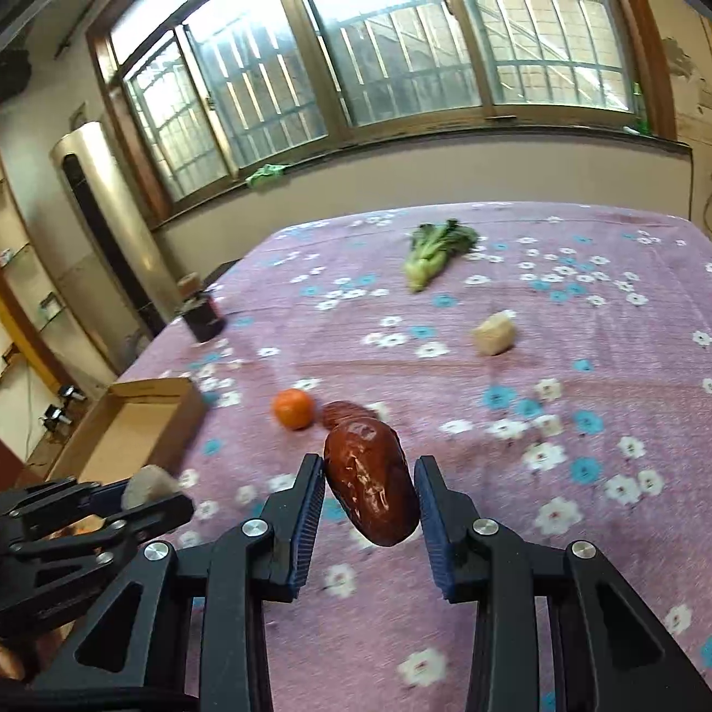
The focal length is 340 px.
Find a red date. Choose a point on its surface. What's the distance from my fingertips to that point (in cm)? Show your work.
Where the fingertips would meet: pixel (369, 470), depth ≈ 12.9 cm
Red date: pixel (372, 488), depth ≈ 10.5 cm
Ahead = object depth - fingertip depth = 10.5 - 12.9 = -2.4 cm
Right of the fingertips ≈ 0.1 cm
Down from the fingertips ≈ -0.1 cm
Distance = √(ahead² + right² + down²) = √((-2.4)² + 0.1² + (-0.1)²) = 2.4 cm
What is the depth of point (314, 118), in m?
1.219
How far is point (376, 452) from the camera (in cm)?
11.1
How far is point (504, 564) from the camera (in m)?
0.063
